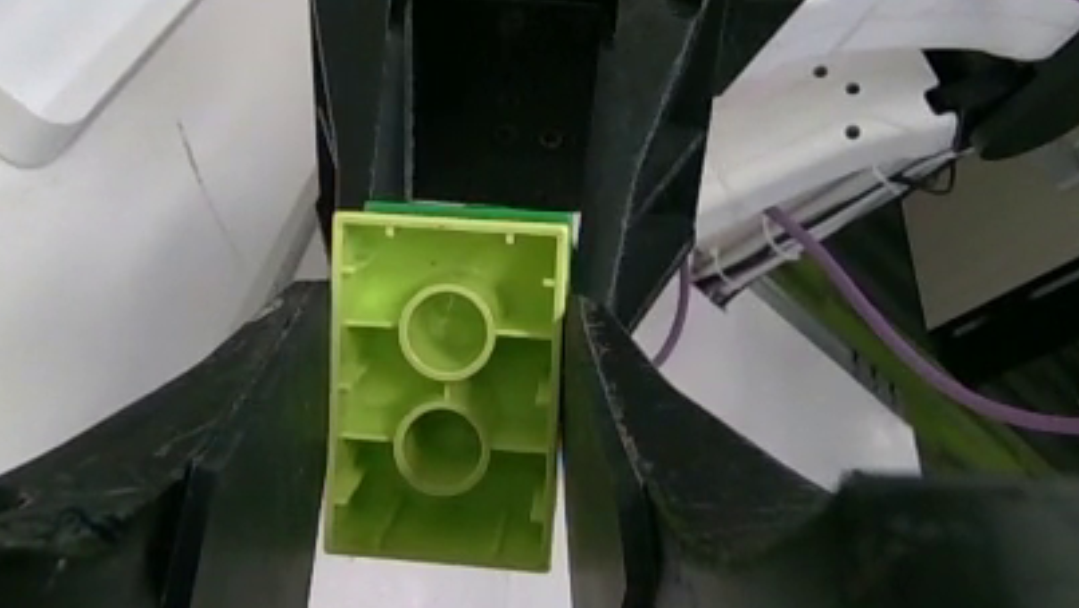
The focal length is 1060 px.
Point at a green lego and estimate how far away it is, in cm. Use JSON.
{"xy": [448, 304], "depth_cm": 14.0}
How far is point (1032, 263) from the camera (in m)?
3.293
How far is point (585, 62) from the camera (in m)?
0.220
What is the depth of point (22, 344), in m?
0.482
